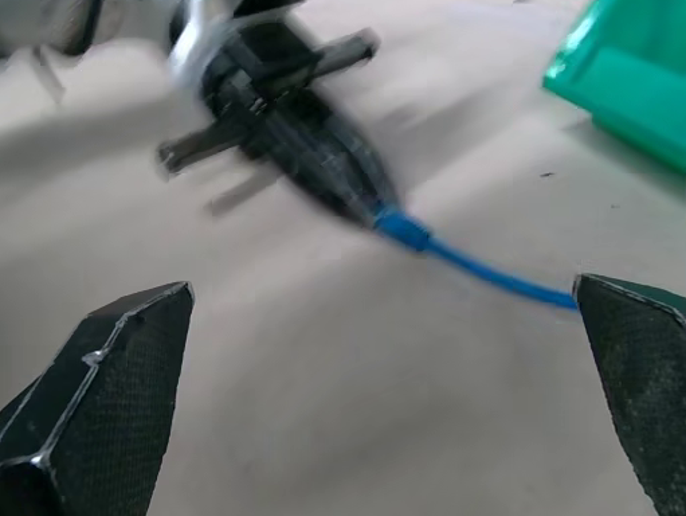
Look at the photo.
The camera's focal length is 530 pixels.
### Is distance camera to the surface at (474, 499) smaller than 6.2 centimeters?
no

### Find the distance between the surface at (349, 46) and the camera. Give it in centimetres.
about 24.1 centimeters

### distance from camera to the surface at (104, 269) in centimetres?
about 21.7 centimeters

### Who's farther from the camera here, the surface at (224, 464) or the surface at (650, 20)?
the surface at (650, 20)

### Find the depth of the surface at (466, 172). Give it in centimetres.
about 22.2 centimeters

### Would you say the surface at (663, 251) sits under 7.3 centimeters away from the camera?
no

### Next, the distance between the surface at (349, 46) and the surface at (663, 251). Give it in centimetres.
about 15.5 centimeters

